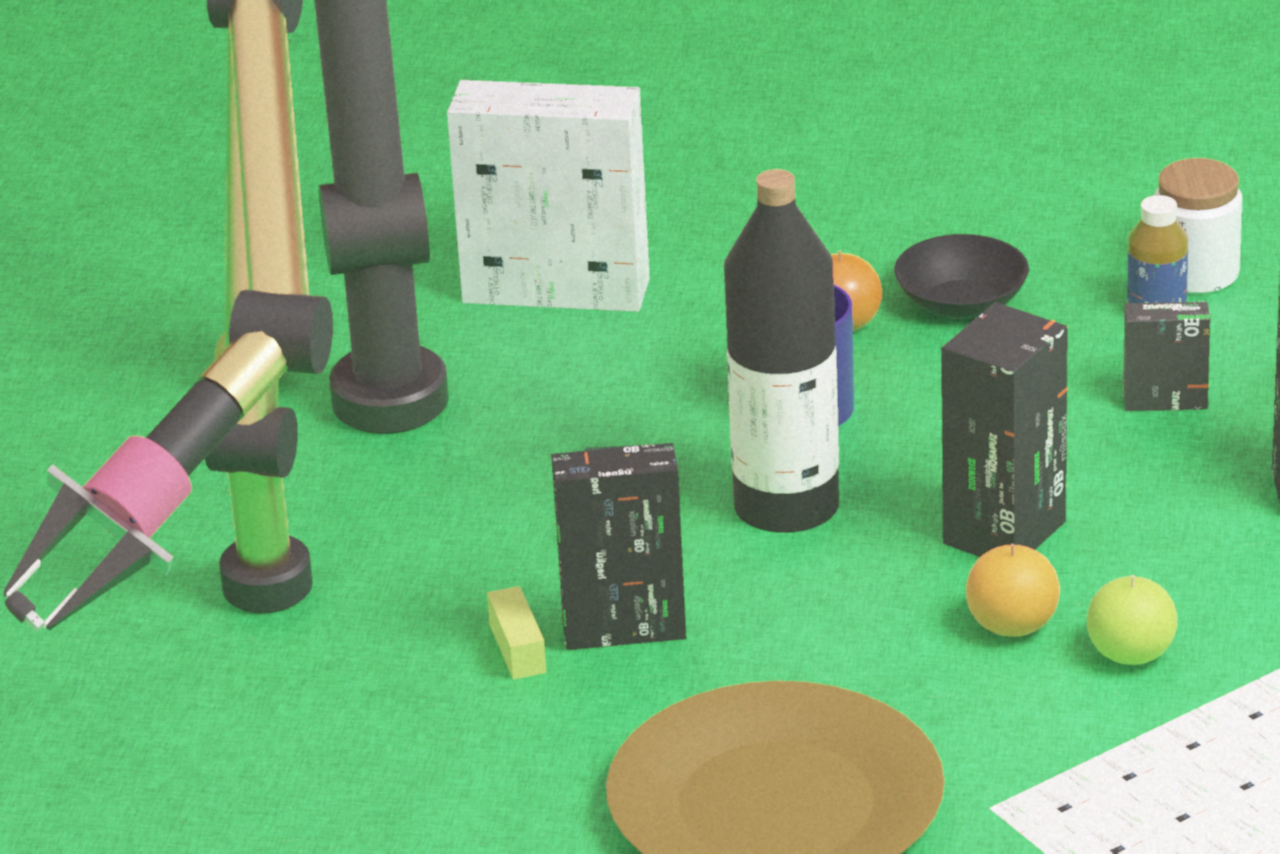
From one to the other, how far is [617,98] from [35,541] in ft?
3.123

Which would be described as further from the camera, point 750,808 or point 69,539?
point 69,539

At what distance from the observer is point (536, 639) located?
137.38 inches

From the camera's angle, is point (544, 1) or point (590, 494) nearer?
point (590, 494)

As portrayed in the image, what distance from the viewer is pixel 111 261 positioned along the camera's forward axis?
406.2 cm

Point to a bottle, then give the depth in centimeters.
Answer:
[781,366], 356.1 centimeters

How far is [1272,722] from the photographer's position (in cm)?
340.9

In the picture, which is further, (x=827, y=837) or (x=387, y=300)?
(x=387, y=300)

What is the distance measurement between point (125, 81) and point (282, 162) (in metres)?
1.093

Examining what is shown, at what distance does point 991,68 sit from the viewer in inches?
168.80

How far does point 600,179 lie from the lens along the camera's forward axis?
387.7 cm

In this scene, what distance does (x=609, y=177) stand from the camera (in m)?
3.875

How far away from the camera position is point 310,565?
11.815ft

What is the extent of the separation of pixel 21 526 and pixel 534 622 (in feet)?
1.584

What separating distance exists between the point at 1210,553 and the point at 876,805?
42.6cm

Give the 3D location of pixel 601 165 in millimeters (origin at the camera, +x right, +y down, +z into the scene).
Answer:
(-34, -228, 3869)

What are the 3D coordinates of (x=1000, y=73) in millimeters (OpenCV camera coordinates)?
(347, -340, 4278)

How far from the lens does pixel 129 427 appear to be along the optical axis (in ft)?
12.562
